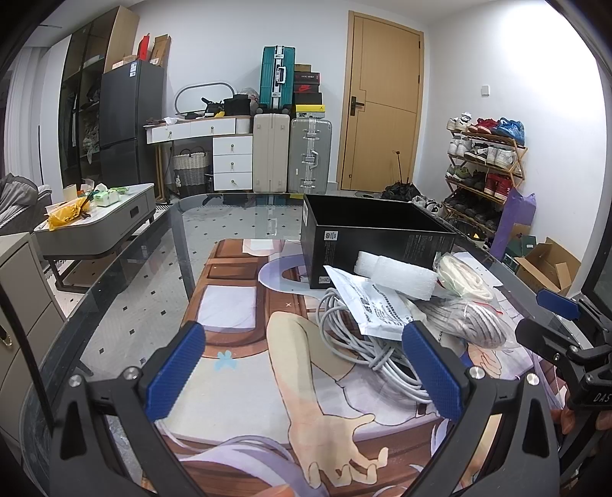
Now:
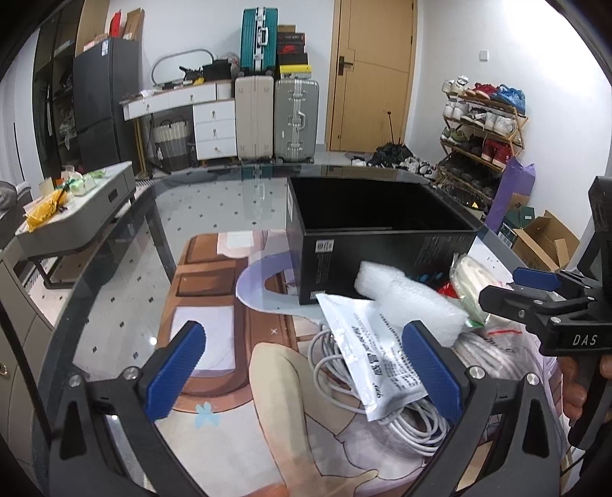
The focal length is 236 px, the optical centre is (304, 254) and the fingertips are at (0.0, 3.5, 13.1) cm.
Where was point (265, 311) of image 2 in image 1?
[281, 291]
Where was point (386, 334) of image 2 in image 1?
[377, 296]
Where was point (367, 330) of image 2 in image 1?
[362, 291]
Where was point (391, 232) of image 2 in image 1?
[382, 228]
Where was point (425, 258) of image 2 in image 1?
[411, 254]
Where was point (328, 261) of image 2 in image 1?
[333, 249]
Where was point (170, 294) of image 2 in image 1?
[201, 278]
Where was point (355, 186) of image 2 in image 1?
[358, 202]
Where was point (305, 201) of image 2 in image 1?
[318, 208]
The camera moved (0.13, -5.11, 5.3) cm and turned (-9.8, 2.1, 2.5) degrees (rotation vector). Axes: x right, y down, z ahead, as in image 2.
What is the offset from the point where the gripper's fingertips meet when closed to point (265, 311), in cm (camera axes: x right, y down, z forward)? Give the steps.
Same point in image 1: (281, 291)
Lens distortion: small
Corrected for the turn = (281, 291) rotated by (9.8, -2.1, -2.5) degrees = (273, 252)
Parallax in y = 252 - 311 = -59 px
Pixels from centre = 252 - 254 = -2 px
Depth = (focal length * move down - pixels from centre * move ahead) / parallax = (236 * (-5.11) - (-2) * 5.3) / (-59) = (-1205.96 - (-10.6)) / (-59) = -1195.36 / (-59) = 20.3 cm
Right of the camera: about -3.5 cm
Down from the camera: about 5.1 cm
Offset = (right, down, depth) - fingertips = (-3.5, 5.1, 20.3) - (0.0, 3.5, 13.1) = (-3.5, 1.6, 7.2) cm
Between the fingers? no
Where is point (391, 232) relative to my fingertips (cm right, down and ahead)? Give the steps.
Same point in image 1: (382, 228)
Lens distortion: small
Corrected for the turn = (382, 228) rotated by (9.8, -2.1, -2.5) degrees = (373, 183)
Parallax in y = 183 - 232 = -49 px
Pixels from centre = 183 - 254 = -71 px
Depth = (focal length * move down - pixels from centre * move ahead) / parallax = (236 * (-5.11) - (-71) * 5.3) / (-49) = (-1205.96 - (-376.3)) / (-49) = -829.66 / (-49) = 16.9 cm
Right of the camera: about 6.6 cm
Down from the camera: about -1.7 cm
Offset = (right, down, depth) - fingertips = (6.6, -1.7, 16.9) - (0.0, 3.5, 13.1) = (6.6, -5.2, 3.8) cm
Between the fingers? no
